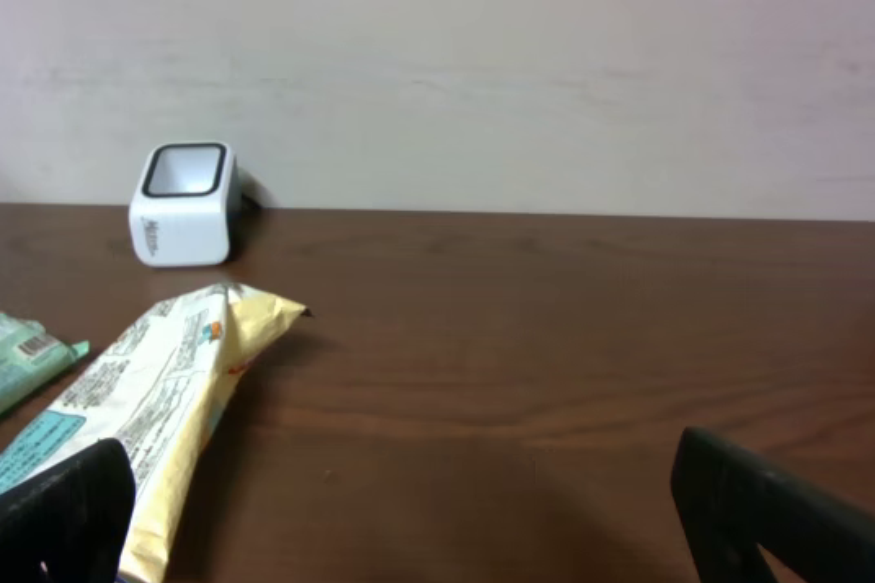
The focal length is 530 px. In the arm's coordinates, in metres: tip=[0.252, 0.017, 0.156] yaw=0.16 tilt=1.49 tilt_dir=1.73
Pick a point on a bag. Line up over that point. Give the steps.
Bag: pixel (137, 407)
Spot straight below the gripper: below the picture
Gap right in the picture ~ -0.134 m
Gap up in the picture ~ 0.141 m
Picture right, in the arm's axes = (cos(yaw), sin(yaw)) = (cos(0.16), sin(0.16)) = (0.987, 0.159)
Picture up, in the arm's axes = (-sin(yaw), cos(yaw)) = (-0.159, 0.987)
Move = gap right * picture right + gap up * picture up = -0.134 * (0.987, 0.159) + 0.141 * (-0.159, 0.987) = (-0.155, 0.118) m
Target = tip + move = (0.252, 0.017) + (-0.155, 0.118) = (0.097, 0.135) m
Length of the move = sqrt((-0.155)**2 + 0.118**2) = 0.195 m
Lined up before moving (within 0.02 m)? 0.195 >= 0.02, so no
